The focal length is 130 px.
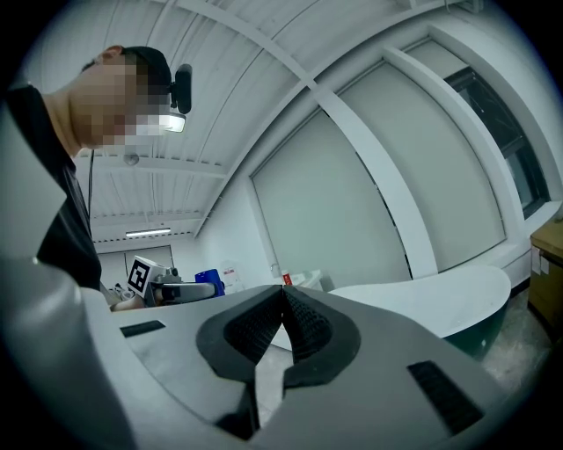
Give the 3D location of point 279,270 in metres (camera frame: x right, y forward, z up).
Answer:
(-0.040, 1.927, -0.712)

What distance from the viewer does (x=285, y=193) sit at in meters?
1.774

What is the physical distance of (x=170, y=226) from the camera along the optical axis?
12.194 ft

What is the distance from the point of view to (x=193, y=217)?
3354mm

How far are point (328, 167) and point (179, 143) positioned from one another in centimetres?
198.3

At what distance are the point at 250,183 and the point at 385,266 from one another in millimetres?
2223

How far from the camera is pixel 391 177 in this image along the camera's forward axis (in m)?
0.821

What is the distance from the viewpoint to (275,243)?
1.973 meters

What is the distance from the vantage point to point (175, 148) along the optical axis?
4.737 feet

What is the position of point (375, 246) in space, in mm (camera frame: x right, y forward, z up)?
(863, 1080, -221)

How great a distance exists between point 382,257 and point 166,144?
2863 mm

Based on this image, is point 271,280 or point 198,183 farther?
point 198,183

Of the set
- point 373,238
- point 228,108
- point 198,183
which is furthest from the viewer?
point 198,183

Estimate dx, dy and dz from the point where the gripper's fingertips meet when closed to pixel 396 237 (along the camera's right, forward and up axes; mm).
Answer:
(1002, 843, -78)

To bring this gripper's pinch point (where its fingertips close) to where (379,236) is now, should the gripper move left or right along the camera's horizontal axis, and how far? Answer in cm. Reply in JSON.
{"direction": "right", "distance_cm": 89.2}

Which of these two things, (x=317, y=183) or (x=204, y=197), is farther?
(x=204, y=197)

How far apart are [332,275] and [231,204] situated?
2135mm

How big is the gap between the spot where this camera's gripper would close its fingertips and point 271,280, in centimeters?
192.1

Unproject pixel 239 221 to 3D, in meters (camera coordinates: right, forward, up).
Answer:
(-0.758, 2.330, 0.015)

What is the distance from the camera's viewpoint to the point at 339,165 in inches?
49.25

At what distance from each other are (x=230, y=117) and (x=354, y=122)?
1462mm

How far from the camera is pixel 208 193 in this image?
9.427ft

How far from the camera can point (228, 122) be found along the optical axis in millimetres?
1454

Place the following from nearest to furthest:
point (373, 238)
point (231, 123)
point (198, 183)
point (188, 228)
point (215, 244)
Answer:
point (373, 238) < point (231, 123) < point (198, 183) < point (215, 244) < point (188, 228)

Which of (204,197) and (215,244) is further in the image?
(215,244)

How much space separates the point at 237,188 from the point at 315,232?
5.247ft

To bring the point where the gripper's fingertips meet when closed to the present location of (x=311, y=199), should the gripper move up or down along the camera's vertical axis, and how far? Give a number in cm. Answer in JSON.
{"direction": "up", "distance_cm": 31.8}
